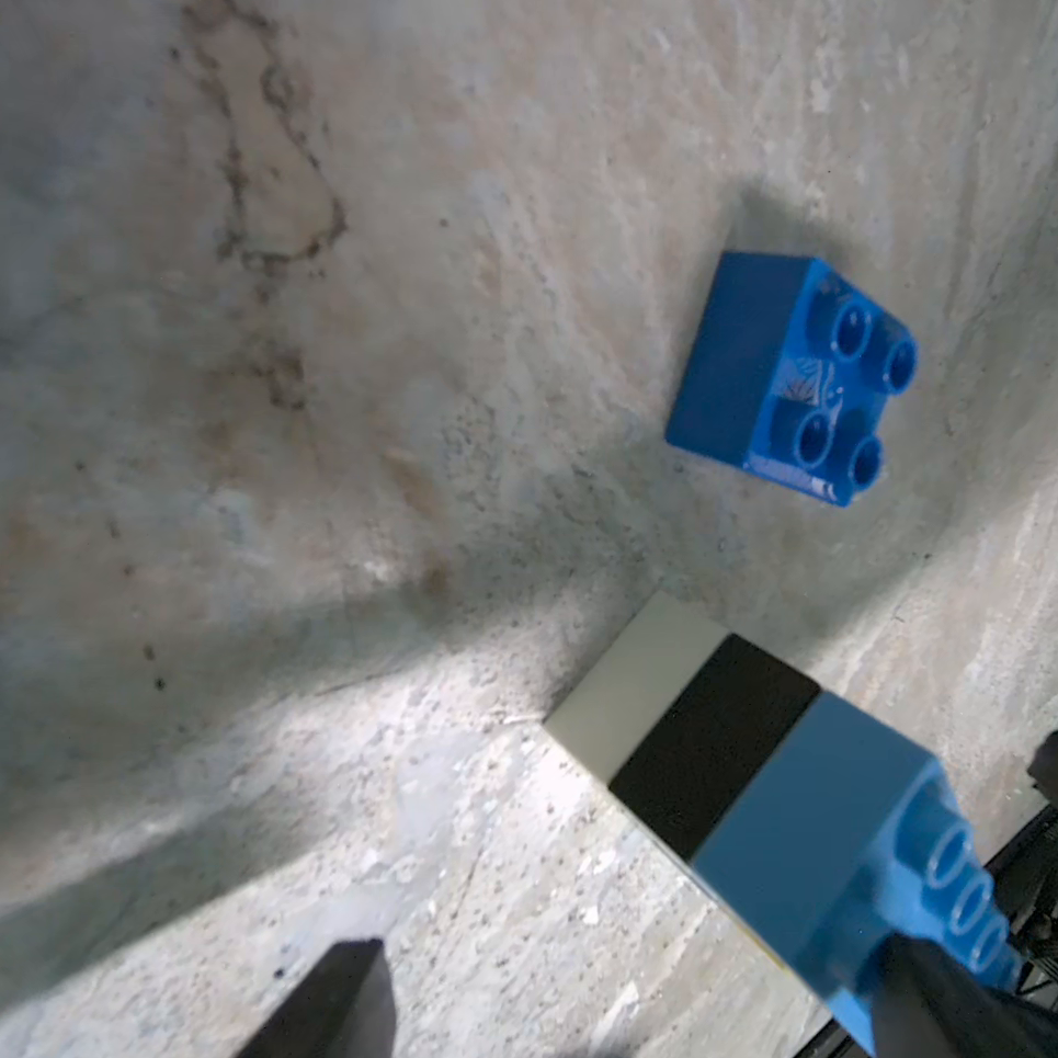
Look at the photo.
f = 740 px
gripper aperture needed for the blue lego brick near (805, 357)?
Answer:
roughly 3.5 cm
